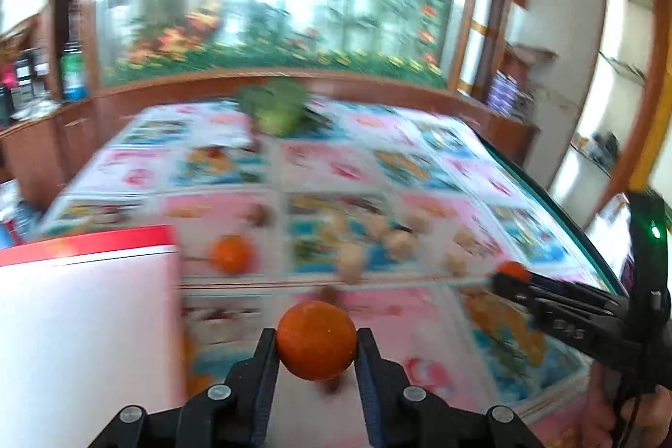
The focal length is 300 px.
Question: What's the z-distance of the orange at 316,333 from the camera? Give it in mm. Leave out the unit.
Answer: 102

Question: Determine whether the orange at 316,333 is wider than 10 mm. (yes/no)
Answer: yes

